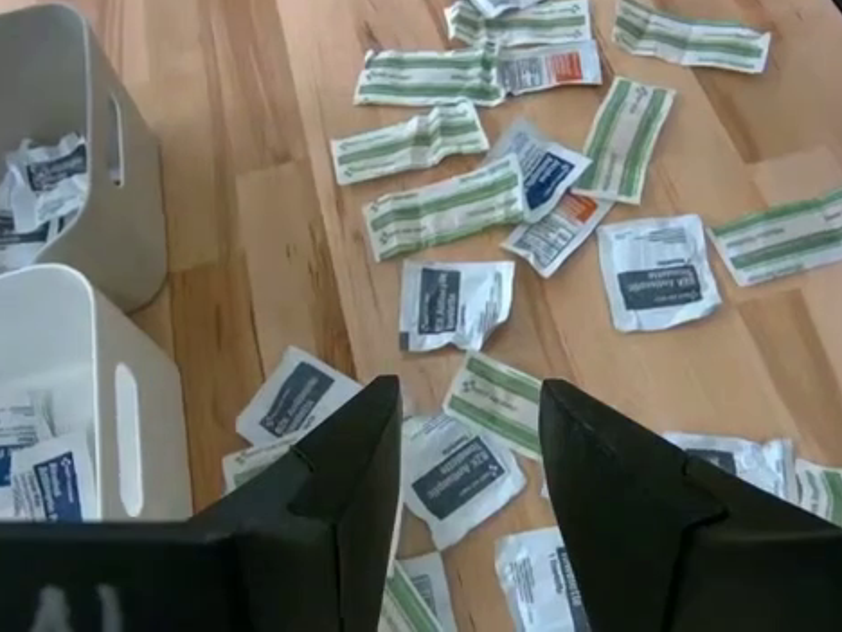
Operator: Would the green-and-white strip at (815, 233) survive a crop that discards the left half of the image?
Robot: yes
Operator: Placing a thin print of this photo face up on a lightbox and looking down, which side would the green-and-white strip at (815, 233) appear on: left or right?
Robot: right
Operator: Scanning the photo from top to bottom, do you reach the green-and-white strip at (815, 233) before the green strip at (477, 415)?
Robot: yes
